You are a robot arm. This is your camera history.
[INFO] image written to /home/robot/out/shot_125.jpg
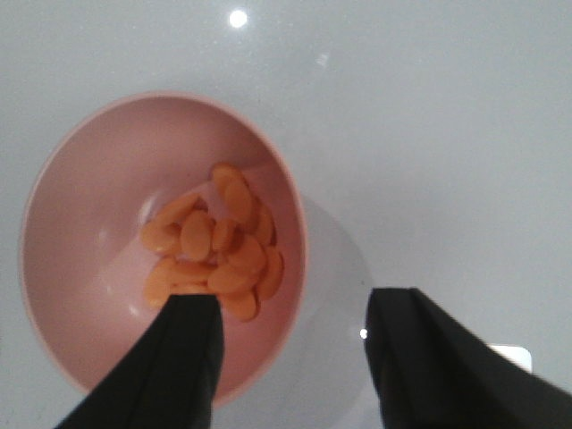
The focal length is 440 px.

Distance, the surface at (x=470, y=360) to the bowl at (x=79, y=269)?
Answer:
The real-world distance between the surface at (x=470, y=360) and the bowl at (x=79, y=269) is approximately 20.2 cm.
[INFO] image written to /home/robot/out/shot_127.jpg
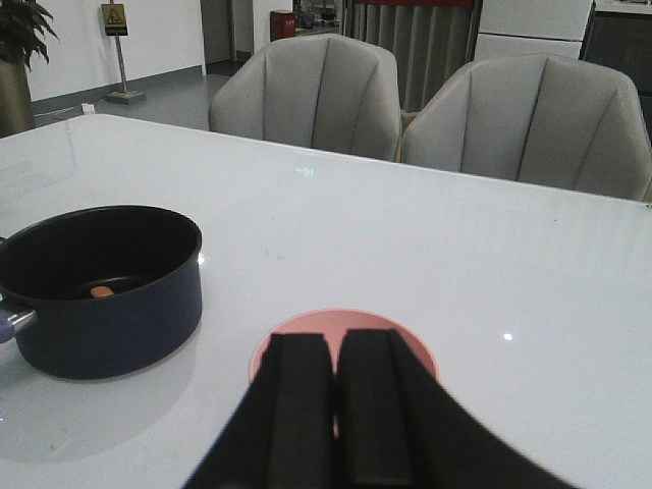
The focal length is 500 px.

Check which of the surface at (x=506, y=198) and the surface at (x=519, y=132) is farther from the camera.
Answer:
Out of the surface at (x=506, y=198) and the surface at (x=519, y=132), the one further from the camera is the surface at (x=519, y=132).
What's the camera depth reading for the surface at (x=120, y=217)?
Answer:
The distance from the camera to the surface at (x=120, y=217) is 52.0 cm.
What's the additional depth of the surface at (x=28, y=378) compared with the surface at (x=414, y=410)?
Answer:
From the viewpoint, the surface at (x=28, y=378) is farther than the surface at (x=414, y=410) by approximately 33.2 cm.
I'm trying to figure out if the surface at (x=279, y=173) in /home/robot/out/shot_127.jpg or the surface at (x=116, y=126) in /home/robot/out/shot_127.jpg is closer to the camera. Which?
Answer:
In the depth comparison of the surface at (x=279, y=173) in /home/robot/out/shot_127.jpg and the surface at (x=116, y=126) in /home/robot/out/shot_127.jpg, the closer one is the surface at (x=279, y=173) in /home/robot/out/shot_127.jpg.
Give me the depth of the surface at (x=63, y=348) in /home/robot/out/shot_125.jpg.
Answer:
Relative to the camera, the surface at (x=63, y=348) in /home/robot/out/shot_125.jpg sits at a depth of 20.4 cm.
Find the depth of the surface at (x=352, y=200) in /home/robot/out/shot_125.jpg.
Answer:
The camera is separated from the surface at (x=352, y=200) in /home/robot/out/shot_125.jpg by 23.1 cm.
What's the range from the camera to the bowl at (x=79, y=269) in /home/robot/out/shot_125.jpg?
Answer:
The depth of the bowl at (x=79, y=269) in /home/robot/out/shot_125.jpg is 22.7 cm.
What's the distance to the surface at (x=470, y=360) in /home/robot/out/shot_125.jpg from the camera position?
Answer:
From the lens, the surface at (x=470, y=360) in /home/robot/out/shot_125.jpg is about 8.1 cm away.
